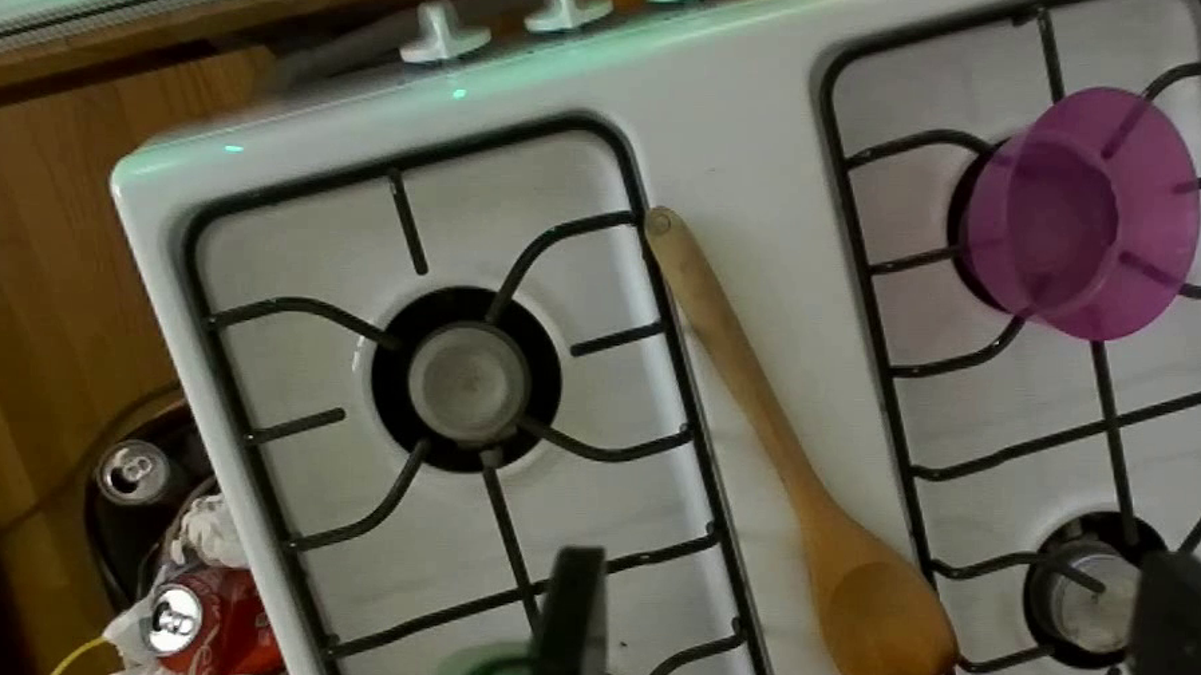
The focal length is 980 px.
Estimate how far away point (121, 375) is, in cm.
134.3
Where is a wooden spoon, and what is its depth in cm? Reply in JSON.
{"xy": [889, 638], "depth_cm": 55.7}
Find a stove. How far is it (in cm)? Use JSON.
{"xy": [466, 410], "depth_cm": 52.4}
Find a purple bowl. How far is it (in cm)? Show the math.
Location: (1085, 205)
Edges: (980, 173), (1196, 246)
Size in pixels = √((1196 − 980)² + (246 − 173)²) = 228 px
Physical size ≈ 12.1 cm
Depth = focal length × physical size ÷ size in pixels = 980 × 12.1 ÷ 228 = 52.0 cm
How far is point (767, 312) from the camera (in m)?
0.529
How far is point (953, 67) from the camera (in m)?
0.528
